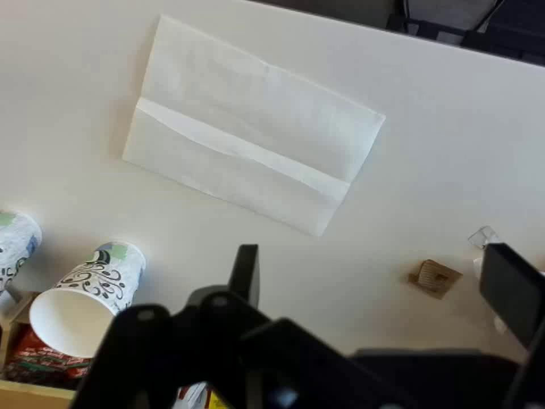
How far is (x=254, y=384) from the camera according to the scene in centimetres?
9.6

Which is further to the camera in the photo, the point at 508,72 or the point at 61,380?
the point at 61,380

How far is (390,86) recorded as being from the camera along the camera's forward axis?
1.309ft

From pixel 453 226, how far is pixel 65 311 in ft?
1.377

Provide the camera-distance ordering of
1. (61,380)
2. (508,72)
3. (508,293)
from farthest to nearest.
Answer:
(61,380)
(508,72)
(508,293)

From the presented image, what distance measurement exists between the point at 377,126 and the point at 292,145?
89mm

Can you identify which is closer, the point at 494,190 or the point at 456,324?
the point at 494,190

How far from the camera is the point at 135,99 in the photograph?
1.406ft

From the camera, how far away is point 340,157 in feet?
1.425

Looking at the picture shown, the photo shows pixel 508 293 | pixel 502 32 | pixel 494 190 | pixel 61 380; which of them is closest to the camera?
pixel 508 293

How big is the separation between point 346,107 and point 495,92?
143mm

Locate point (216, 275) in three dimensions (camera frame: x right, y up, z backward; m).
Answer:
(-0.068, -0.088, -0.514)

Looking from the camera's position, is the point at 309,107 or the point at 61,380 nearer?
the point at 309,107

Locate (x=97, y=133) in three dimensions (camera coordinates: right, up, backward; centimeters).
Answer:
(-18.3, 7.4, -44.9)

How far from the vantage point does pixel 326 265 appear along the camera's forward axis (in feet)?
1.623

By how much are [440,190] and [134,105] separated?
332mm

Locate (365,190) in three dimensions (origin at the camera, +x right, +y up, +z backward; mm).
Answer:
(102, 16, -448)

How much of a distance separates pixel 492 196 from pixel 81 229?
468 mm

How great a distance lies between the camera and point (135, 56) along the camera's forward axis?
410 mm

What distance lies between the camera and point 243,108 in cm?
42.2

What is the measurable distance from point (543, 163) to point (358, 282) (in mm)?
238

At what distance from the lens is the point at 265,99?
416mm

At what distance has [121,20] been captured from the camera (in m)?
0.397
